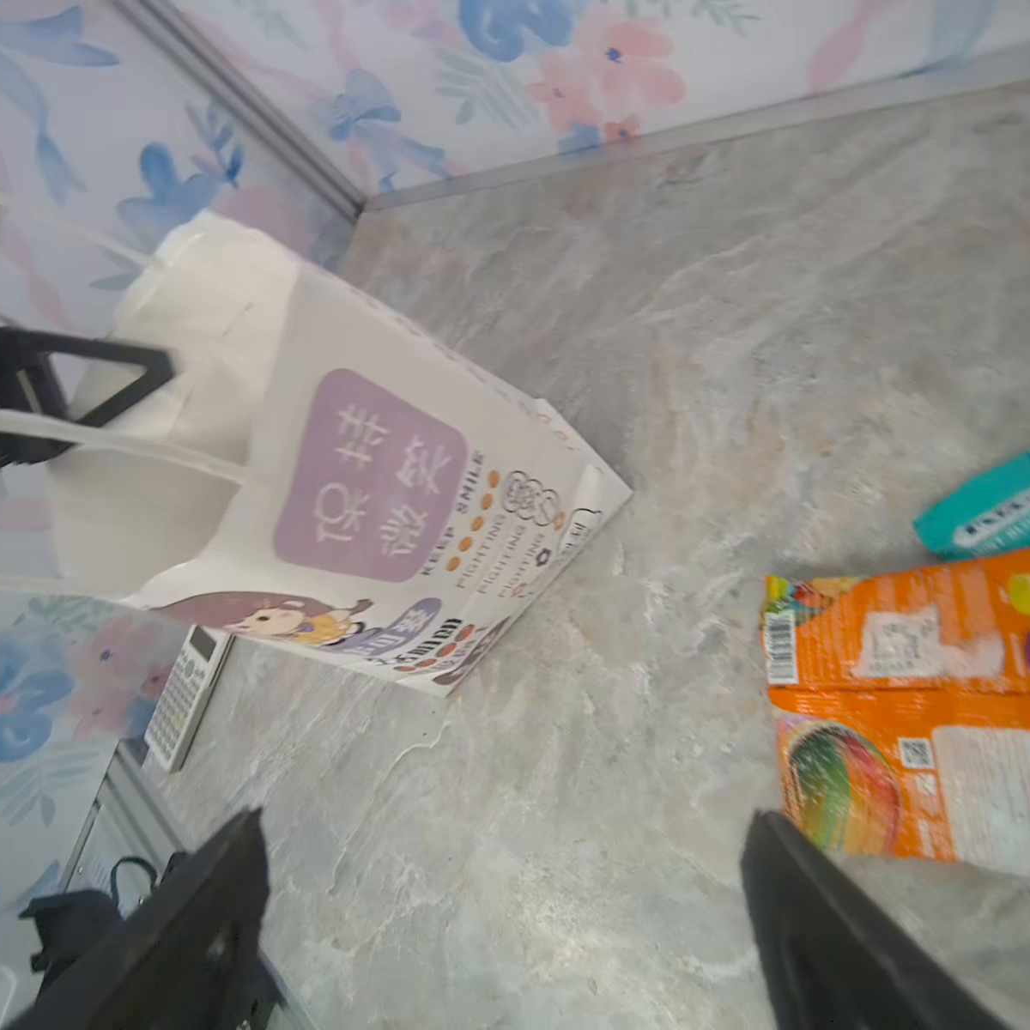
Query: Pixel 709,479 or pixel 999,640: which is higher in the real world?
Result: pixel 999,640
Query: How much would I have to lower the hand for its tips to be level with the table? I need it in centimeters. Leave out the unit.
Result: 27.7
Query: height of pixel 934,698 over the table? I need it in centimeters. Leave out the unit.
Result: 3.9
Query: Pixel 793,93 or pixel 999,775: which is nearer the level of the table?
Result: pixel 793,93
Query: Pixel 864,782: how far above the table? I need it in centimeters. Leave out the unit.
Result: 3.1
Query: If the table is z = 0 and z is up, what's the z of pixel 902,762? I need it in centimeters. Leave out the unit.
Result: 3.5
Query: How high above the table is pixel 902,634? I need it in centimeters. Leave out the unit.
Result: 4.1
